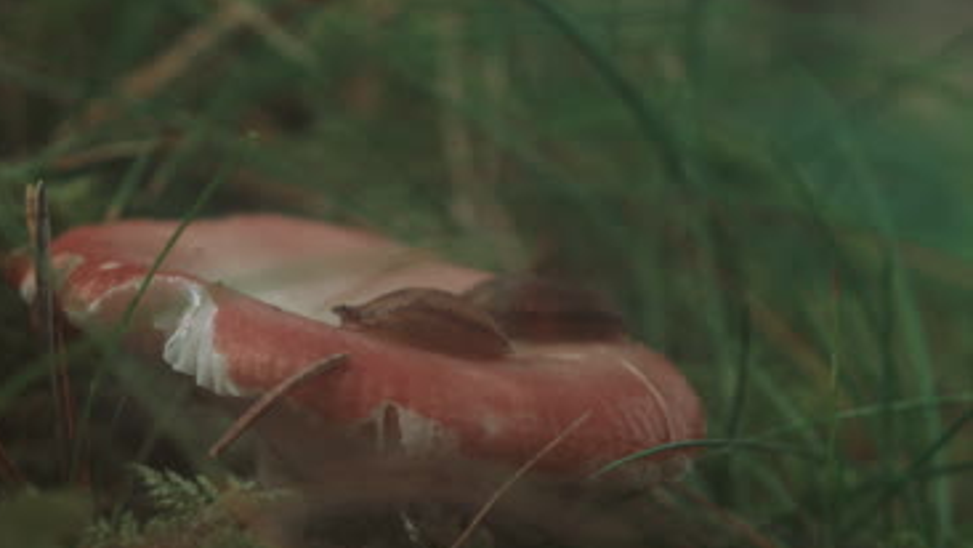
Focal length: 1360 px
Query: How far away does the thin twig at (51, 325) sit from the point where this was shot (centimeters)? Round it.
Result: around 17 cm
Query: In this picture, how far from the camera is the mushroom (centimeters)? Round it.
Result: around 17 cm
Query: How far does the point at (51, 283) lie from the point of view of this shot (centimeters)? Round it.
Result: around 18 cm
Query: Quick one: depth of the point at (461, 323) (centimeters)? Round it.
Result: around 17 cm
